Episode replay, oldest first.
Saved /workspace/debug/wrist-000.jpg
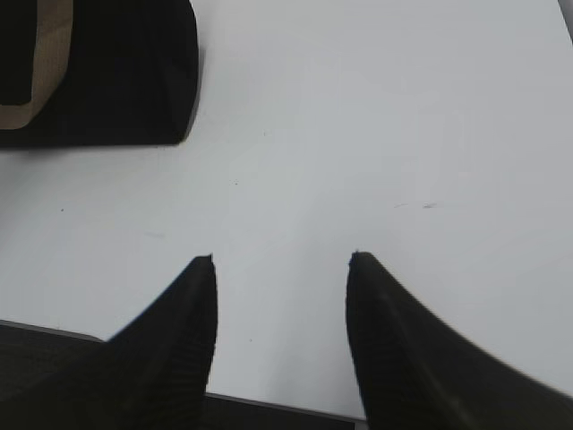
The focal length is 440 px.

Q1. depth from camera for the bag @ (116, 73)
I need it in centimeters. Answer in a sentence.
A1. I'd say 35.8 cm.

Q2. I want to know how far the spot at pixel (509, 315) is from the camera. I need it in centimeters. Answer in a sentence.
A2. I'd estimate 31.9 cm.

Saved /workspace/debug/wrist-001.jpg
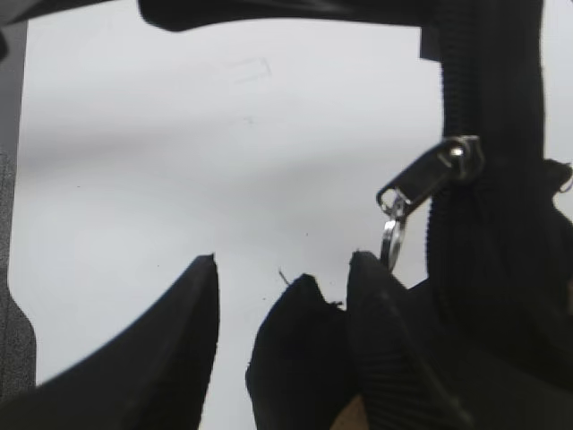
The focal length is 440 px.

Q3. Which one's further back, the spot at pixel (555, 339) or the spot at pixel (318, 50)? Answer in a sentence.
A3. The spot at pixel (318, 50) lies farther out.

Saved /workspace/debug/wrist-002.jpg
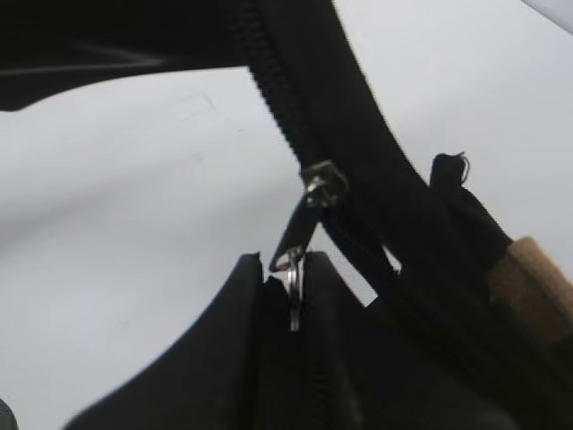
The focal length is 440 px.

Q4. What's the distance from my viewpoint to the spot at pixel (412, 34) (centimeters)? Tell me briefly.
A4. 41.1 cm from the camera.

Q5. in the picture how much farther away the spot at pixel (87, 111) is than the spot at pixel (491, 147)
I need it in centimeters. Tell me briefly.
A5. 11.3 cm more distance.

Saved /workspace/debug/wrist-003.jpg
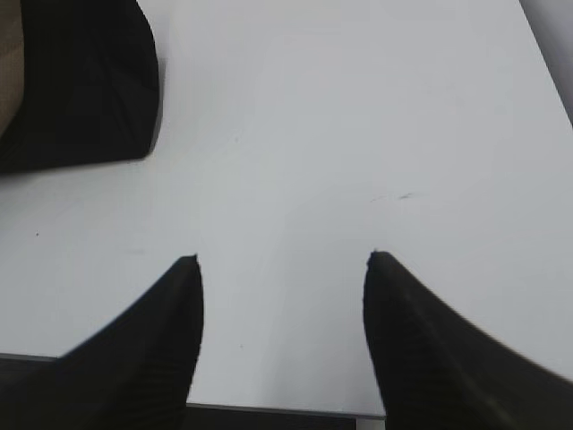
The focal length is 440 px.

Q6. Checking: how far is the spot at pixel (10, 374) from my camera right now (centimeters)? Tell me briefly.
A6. Roughly 31.1 cm.

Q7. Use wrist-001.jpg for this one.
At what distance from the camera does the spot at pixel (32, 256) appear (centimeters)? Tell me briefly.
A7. 34.4 cm.

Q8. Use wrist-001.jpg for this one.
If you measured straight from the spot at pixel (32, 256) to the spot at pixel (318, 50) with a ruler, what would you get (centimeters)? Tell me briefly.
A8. Roughly 30.6 cm.

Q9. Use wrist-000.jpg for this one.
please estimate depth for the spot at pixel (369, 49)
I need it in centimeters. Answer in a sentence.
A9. That's 46.7 cm.

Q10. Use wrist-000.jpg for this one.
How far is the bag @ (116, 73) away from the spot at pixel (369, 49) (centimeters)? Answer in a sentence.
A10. I get 25.6 cm.

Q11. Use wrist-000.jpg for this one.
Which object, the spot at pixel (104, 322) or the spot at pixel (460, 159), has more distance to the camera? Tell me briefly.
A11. The spot at pixel (460, 159), by depth.

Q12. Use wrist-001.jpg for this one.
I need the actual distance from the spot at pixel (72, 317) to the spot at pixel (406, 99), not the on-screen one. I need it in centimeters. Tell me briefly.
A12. Approximately 31.3 cm.

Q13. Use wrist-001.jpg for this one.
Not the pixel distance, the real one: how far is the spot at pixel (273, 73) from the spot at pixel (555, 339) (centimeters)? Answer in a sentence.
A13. That's roughly 35.3 cm.

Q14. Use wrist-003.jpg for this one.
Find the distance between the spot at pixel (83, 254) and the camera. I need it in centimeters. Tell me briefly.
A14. Looks like 35.7 cm.

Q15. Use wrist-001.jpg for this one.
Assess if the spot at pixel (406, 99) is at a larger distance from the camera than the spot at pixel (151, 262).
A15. Yes.

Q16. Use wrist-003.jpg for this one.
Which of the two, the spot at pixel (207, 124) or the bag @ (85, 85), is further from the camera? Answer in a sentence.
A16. My answer is the spot at pixel (207, 124).

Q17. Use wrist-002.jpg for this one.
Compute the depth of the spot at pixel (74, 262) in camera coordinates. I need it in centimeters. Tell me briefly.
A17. 35.4 cm, roughly.

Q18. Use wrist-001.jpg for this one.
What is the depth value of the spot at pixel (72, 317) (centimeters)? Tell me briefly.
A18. Close to 31.4 cm.

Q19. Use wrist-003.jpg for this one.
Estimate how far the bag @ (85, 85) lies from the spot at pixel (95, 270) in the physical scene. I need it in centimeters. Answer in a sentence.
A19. The distance is about 14.6 cm.

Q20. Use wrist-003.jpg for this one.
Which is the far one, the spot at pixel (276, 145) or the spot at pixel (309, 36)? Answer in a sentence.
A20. The spot at pixel (309, 36), it's more distant.

